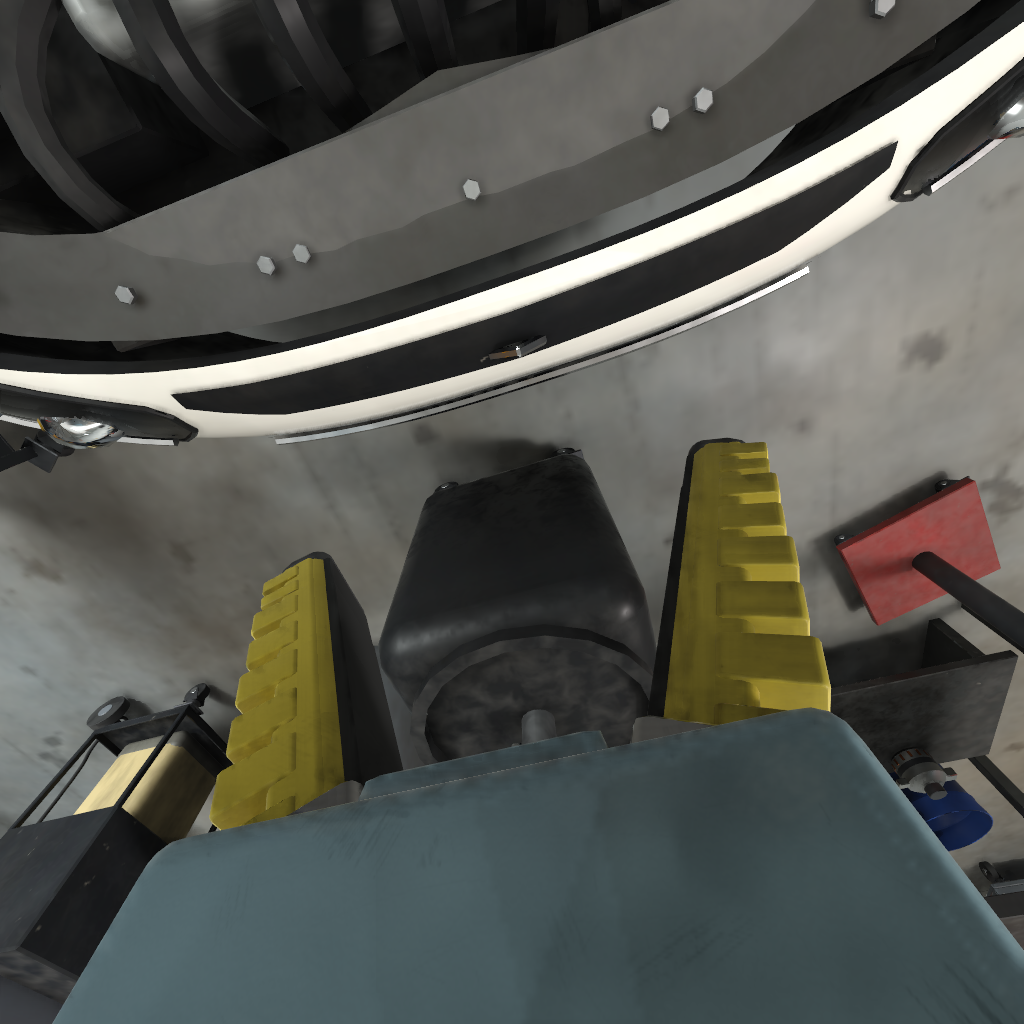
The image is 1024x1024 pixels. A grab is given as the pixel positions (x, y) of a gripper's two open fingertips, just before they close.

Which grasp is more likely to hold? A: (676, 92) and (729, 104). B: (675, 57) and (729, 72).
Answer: A

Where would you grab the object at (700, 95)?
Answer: [[673, 96], [731, 102]]

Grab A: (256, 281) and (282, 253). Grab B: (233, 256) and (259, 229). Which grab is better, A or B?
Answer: A

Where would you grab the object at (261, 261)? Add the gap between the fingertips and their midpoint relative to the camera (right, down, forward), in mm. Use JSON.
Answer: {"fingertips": [[262, 243], [270, 286]], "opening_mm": 38, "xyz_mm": [-247, -249, 461]}

